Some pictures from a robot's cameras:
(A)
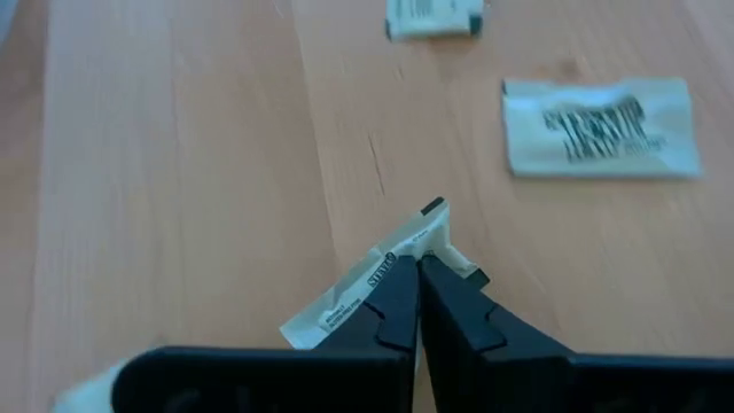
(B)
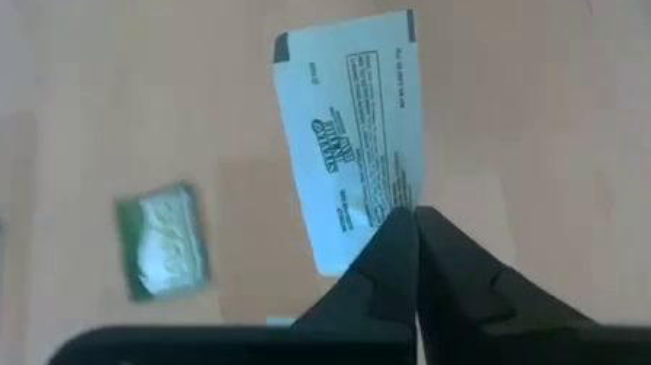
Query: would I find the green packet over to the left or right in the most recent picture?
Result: Left.
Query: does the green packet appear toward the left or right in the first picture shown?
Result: Right.
